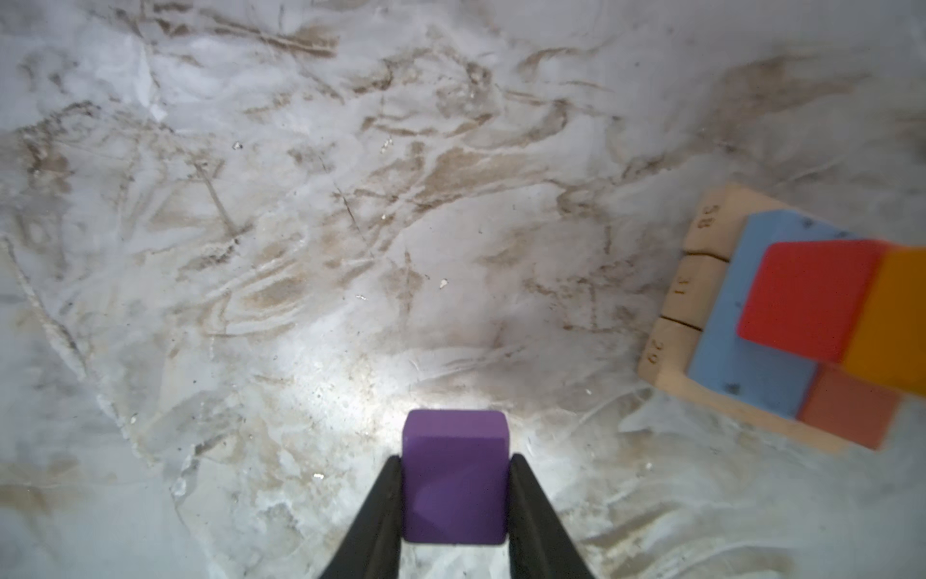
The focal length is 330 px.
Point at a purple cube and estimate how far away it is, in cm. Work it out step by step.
Location: (455, 443)
Opposite edges: (403, 476), (507, 477)
Apparent size = sqrt((507 - 403)**2 + (477 - 476)**2) = 104 px
Real size ~ 2.8 cm
Depth = focal length * real size / apparent size = 330 * 2.8 / 104 = 8.9 cm
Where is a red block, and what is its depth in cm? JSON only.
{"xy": [802, 308], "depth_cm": 8.8}
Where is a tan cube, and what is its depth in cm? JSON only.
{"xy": [686, 306], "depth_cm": 12.3}
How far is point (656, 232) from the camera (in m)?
0.134
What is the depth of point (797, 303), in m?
0.090
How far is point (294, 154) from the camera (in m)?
0.138
